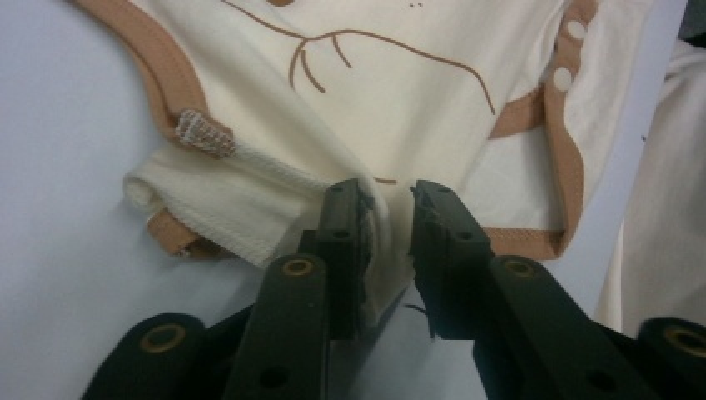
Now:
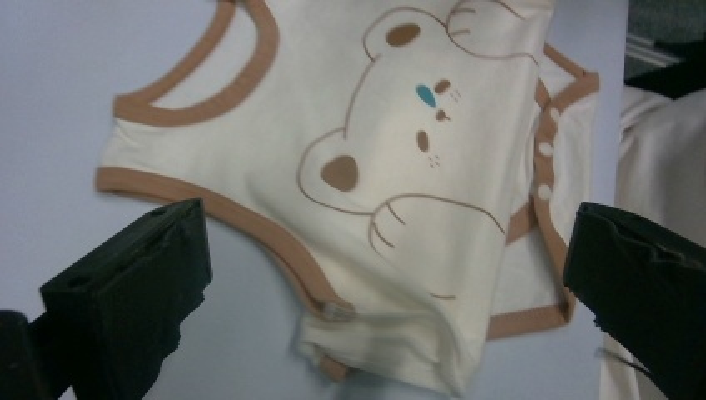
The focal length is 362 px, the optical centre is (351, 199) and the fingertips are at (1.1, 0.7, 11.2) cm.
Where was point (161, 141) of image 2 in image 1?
out of view
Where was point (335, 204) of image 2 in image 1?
[251, 9]
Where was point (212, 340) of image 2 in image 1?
out of view
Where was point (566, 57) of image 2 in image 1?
out of view
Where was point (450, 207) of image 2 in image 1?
[424, 62]
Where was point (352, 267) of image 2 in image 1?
[248, 95]
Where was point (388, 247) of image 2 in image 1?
[315, 89]
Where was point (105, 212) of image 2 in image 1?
out of view
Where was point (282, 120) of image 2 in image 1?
out of view
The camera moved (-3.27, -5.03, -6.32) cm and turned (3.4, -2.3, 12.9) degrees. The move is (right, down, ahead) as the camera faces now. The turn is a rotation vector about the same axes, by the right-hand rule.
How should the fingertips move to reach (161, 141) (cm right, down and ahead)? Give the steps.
Same point in image 1: out of view, so can't triangulate
Depth ≈ 20.3 cm
Right of the camera ≈ -10.8 cm
Down from the camera ≈ -3.3 cm
From the fingertips = (right, down, depth) - fingertips = (-10.8, -3.3, 20.3) - (1.1, 0.7, 11.2) = (-11.9, -4.0, 9.1) cm
Is that point where the fingertips would close? no
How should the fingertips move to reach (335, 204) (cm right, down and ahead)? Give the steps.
Same point in image 1: (251, 9)
Lens distortion: small
Corrected for the turn = (251, 9) rotated by (-3.4, 2.3, -12.9) degrees = (233, 62)
Disparity in y = 62 - 204 = -142 px
Pixels from centre = 62 - 199 = -137 px
Depth = (focal length · move down - pixels from centre · move ahead) / disparity = (362 · (-5.03) - (-137) · (-6.32)) / (-142) = (-1820.86 - 865.84) / (-142) = -2686.7 / (-142) = 18.9 cm
Right of the camera = (x - centre x) · depth / focal length = (335 - 351) · 18.9 / 362 = -0.8 cm
Down from the camera = (y - centre y) · depth / focal length = (204 - 199) · 18.9 / 362 = 0.3 cm
From the fingertips = (right, down, depth) - fingertips = (-0.8, 0.3, 18.9) - (1.1, 0.7, 11.2) = (-1.9, -0.4, 7.7) cm
Is that point where the fingertips would close? no
